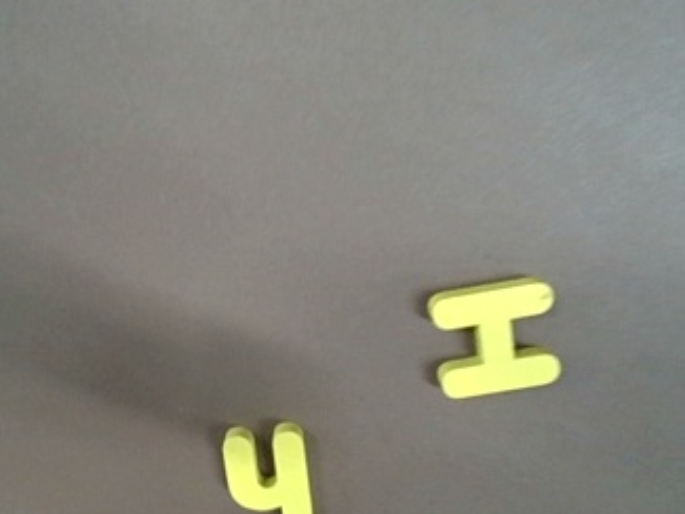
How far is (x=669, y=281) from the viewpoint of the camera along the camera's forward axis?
23.4 cm

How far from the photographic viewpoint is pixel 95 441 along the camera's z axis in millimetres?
235

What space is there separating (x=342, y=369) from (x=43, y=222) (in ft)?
0.309

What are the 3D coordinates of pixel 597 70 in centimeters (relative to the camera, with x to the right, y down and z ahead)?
(6.4, -4.7, 22.1)

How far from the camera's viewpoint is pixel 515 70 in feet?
0.722

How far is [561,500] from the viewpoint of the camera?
247mm

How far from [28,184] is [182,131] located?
4.5 cm

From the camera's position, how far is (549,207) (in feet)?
0.748

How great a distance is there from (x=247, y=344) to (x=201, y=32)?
86 millimetres

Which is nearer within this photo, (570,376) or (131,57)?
(131,57)

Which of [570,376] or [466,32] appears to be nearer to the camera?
[466,32]

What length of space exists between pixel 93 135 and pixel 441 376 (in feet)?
0.380

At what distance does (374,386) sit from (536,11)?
0.108 m

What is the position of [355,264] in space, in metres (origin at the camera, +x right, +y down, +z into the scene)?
(0.003, 0.002, 0.228)

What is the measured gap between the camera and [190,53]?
8.41 inches

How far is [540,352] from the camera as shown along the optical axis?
0.760 feet

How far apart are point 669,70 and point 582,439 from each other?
0.103 m

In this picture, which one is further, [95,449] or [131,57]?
[95,449]

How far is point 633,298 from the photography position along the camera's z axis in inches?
9.25

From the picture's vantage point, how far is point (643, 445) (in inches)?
9.63

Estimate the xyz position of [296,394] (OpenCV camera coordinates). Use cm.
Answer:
(-1.4, 4.0, 23.5)
